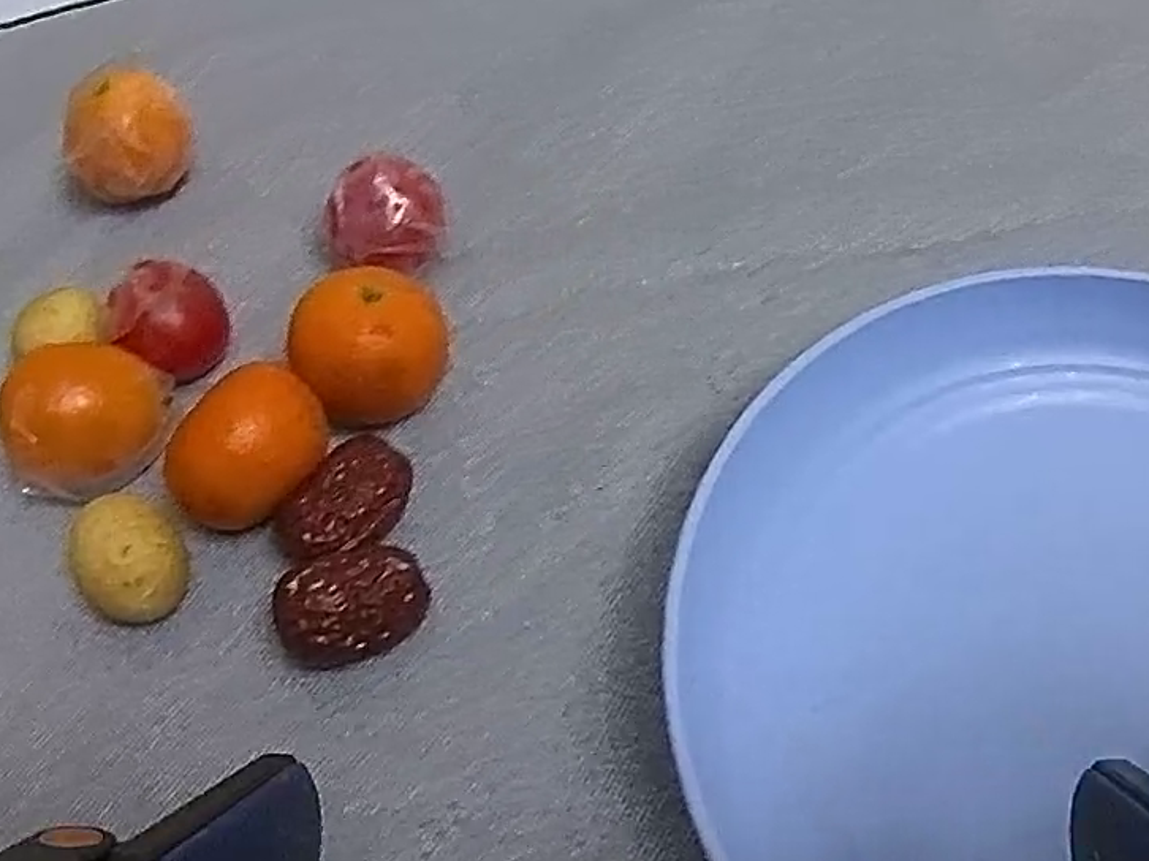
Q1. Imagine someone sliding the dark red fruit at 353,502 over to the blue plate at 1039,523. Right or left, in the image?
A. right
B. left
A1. A

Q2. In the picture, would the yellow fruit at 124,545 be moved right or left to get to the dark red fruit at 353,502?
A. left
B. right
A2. B

